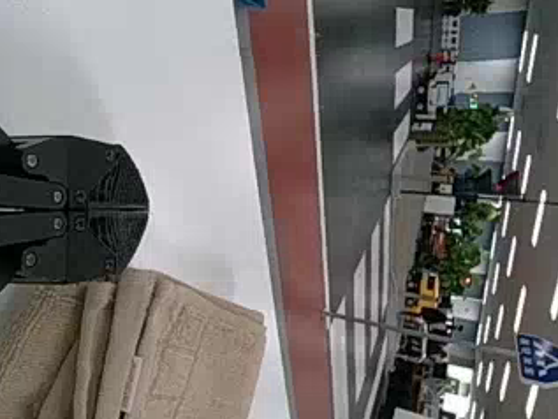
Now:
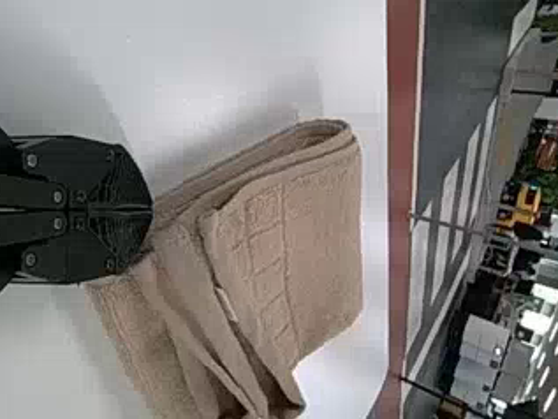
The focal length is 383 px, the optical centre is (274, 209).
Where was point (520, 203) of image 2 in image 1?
[423, 290]
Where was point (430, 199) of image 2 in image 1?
[342, 296]
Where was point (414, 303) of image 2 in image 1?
[340, 408]
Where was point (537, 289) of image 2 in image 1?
[451, 370]
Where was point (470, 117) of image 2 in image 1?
[370, 215]
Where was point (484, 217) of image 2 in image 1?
[394, 306]
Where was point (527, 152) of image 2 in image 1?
[422, 242]
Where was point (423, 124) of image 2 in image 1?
[328, 225]
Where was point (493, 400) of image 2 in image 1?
out of view
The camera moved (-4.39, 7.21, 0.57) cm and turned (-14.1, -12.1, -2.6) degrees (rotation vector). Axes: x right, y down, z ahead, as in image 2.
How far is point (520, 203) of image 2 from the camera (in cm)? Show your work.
In image 1: (423, 290)
Lens distortion: small
With the camera's turn undone = (423, 290) rotated by (14.1, 12.1, 2.6) degrees = (519, 207)
Parallax in y = 207 − 203 = 4 px, too small to triangulate
Depth by eye ≈ 791.9 cm
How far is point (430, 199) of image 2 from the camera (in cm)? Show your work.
In image 1: (342, 296)
Lens distortion: small
With the camera's turn undone = (342, 296) rotated by (14.1, 12.1, 2.6) degrees = (425, 207)
Parallax in y = 207 − 199 = 8 px, too small to triangulate
Depth by eye ≈ 383.0 cm
